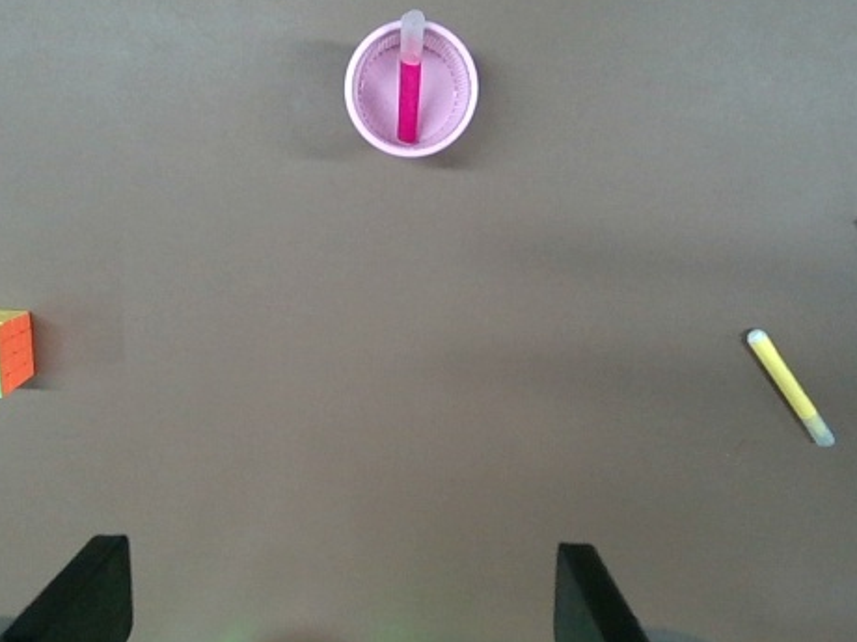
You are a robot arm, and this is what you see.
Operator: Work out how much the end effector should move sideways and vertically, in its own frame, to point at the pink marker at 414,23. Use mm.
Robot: right: 26mm, then up: 221mm
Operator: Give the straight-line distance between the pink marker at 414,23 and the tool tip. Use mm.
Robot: roughly 391mm
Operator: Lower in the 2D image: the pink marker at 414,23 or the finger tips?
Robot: the finger tips
